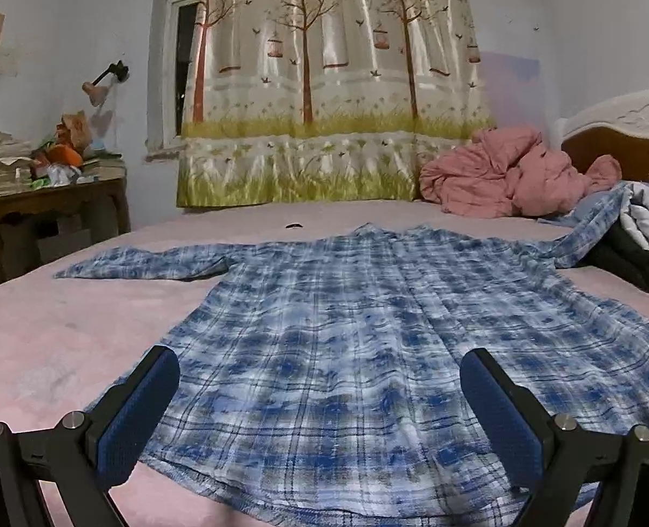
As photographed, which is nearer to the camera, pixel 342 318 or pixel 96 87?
pixel 342 318

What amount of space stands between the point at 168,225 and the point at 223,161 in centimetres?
43.2

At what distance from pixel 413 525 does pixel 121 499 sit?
0.561 feet

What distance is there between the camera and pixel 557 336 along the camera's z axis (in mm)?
298

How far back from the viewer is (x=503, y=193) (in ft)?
3.644

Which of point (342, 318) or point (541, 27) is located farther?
point (541, 27)

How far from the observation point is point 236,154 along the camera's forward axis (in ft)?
4.648

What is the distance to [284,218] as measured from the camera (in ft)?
3.708

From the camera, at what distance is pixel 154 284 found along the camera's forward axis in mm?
512

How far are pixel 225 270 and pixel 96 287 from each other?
247 millimetres

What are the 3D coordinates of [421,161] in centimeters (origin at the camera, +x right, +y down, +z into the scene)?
(45.6, -47.5, 146.0)

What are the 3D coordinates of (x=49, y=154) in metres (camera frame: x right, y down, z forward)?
(-1.327, -0.515, 1.127)

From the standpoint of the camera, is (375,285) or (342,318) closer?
(342,318)

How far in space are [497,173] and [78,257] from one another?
1436mm

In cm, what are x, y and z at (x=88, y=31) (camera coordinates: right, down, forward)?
(-144.0, -141.0, 125.8)

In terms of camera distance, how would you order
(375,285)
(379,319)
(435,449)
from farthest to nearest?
(375,285) → (379,319) → (435,449)

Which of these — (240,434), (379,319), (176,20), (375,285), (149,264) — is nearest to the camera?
(240,434)

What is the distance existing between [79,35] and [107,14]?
223 mm

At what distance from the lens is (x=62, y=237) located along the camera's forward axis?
1.312 metres

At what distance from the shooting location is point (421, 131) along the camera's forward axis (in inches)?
56.16

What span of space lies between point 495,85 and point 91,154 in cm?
213.4

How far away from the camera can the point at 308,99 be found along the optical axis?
1436mm

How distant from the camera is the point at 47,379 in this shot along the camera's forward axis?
0.224 meters
